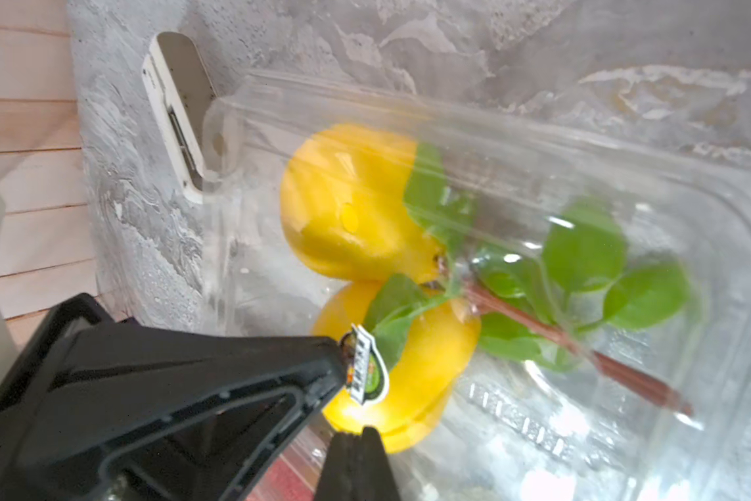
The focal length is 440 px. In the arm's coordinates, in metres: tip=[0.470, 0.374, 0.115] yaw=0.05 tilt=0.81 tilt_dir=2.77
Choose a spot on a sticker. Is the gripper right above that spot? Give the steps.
Sticker: at (365, 372)
Spot straight below the gripper: (519, 335)
Error right in the picture ≈ -0.019 m
Error up in the picture ≈ 0.002 m
Picture right, in the arm's axes = (cos(yaw), sin(yaw)) = (cos(0.05), sin(0.05)) = (0.999, 0.050)
Picture up, in the arm's axes = (-sin(yaw), cos(yaw)) = (-0.050, 0.999)
Move = error right · picture right + error up · picture up = -0.019 · (0.999, 0.050) + 0.002 · (-0.050, 0.999) = (-0.019, 0.001) m
Target = tip + move = (0.470, 0.374) + (-0.019, 0.001) = (0.451, 0.375) m
Length of the move = √((-0.019)² + 0.001²) = 0.019 m
Lined up (within 0.02 m)? 0.019 < 0.02, so yes
